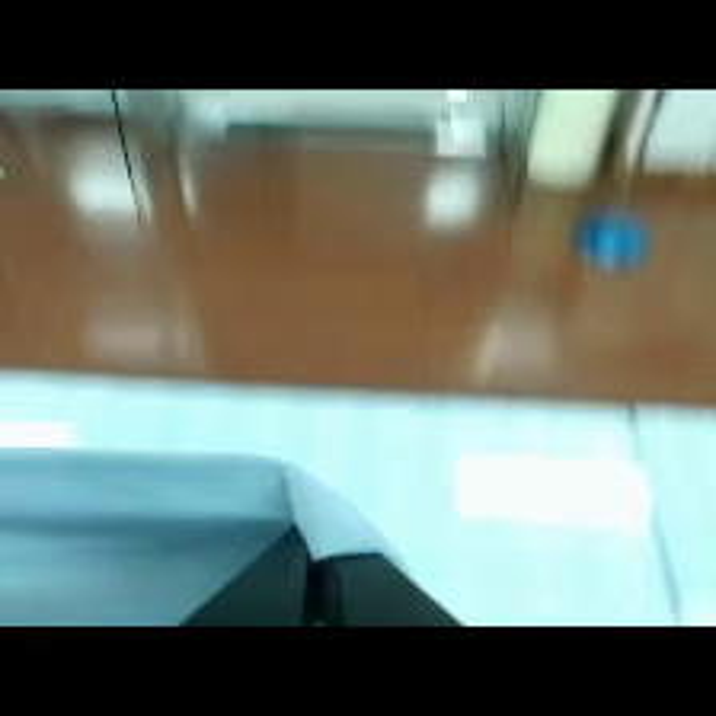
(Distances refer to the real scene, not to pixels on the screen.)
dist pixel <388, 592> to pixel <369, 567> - 15 mm
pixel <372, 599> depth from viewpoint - 143 mm
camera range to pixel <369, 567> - 159 mm
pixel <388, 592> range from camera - 144 mm
